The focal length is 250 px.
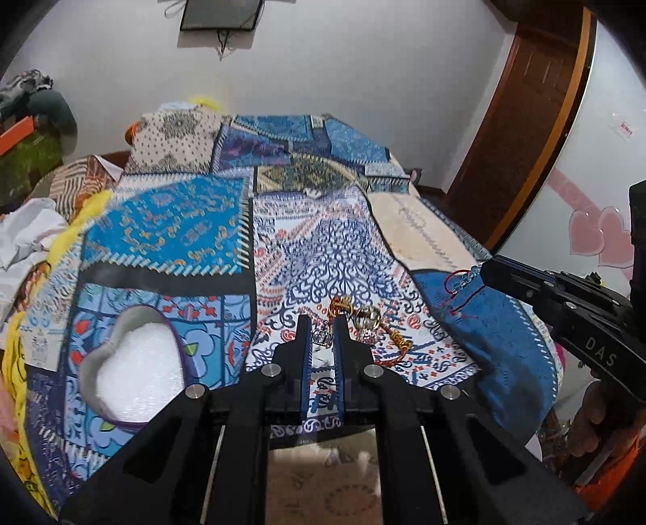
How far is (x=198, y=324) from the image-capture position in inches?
7.71

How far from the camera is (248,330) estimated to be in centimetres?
20.0

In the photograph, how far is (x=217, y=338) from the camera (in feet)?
0.625

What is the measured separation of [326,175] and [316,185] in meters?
0.048

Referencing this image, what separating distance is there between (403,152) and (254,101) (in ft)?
3.830

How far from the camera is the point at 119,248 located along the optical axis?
20.4cm

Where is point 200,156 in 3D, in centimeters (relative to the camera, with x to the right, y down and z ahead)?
(-28.2, -23.9, 48.2)

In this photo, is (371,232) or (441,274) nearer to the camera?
(441,274)

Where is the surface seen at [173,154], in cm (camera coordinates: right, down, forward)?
(-33.8, -23.9, 44.8)

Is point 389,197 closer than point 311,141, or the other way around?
point 389,197

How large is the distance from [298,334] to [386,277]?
0.506 feet

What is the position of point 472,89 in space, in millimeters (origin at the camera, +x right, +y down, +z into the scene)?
(1216, -1402, 1396)

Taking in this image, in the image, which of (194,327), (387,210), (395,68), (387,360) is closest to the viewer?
(387,360)

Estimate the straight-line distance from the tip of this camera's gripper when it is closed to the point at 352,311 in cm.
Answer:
7.0

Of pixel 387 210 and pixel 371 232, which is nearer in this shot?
pixel 371 232

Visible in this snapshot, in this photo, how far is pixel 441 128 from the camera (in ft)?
5.384

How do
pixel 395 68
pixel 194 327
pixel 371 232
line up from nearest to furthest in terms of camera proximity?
1. pixel 194 327
2. pixel 371 232
3. pixel 395 68

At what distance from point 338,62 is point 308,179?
1203 millimetres

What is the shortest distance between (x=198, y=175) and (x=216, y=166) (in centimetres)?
6.1

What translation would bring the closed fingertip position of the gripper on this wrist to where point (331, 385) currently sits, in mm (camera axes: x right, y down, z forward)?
(5, 46, 14)

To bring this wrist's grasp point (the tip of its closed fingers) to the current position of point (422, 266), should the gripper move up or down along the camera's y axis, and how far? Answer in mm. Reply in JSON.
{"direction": "up", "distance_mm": 28}

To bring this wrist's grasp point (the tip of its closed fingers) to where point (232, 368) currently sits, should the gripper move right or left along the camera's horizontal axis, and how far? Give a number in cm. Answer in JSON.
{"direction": "left", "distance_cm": 7.2}

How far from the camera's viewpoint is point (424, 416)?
6.2 centimetres

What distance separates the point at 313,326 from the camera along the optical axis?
0.183m

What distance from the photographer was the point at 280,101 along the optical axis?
1.227 m

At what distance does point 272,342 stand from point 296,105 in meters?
1.487

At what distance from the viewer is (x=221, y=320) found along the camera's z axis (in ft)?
0.671
